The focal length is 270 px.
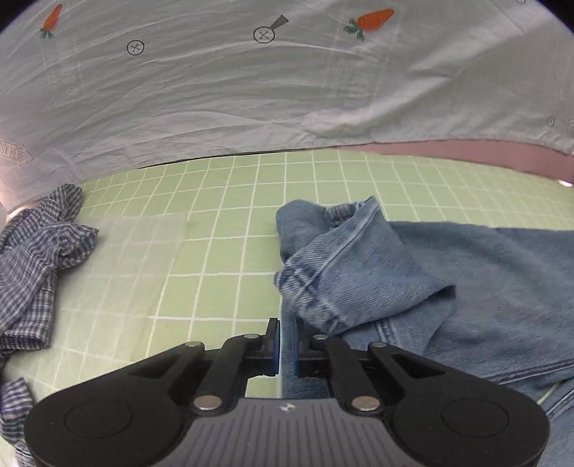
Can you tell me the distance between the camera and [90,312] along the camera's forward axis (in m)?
0.223

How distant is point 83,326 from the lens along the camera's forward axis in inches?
8.38

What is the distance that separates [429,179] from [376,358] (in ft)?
1.050

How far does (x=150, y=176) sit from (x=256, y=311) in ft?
0.970

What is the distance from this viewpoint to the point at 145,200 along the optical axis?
32.9cm

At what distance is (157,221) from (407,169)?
337mm

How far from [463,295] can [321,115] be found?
0.964ft

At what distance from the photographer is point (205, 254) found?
259 millimetres

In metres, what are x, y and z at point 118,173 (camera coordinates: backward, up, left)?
(-0.381, 0.154, 0.289)

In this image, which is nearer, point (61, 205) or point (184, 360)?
point (184, 360)

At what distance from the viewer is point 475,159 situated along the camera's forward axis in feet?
1.143

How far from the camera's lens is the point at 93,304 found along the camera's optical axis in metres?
0.229

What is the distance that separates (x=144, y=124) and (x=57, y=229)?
216 mm

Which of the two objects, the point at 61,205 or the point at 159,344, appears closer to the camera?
the point at 159,344

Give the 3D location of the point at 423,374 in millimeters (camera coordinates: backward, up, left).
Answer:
(-75, -37, -46)

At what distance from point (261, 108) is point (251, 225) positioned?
189mm

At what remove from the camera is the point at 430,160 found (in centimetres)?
34.6

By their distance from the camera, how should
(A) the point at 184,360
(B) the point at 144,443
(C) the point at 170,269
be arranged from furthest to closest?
1. (C) the point at 170,269
2. (A) the point at 184,360
3. (B) the point at 144,443

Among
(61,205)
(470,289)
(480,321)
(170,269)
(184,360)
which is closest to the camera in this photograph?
(184,360)

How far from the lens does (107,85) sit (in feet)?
0.922

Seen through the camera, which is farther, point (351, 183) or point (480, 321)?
point (351, 183)

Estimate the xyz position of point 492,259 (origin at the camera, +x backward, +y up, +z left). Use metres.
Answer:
(-0.221, 0.003, -0.218)

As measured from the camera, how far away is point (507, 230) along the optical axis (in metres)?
0.241
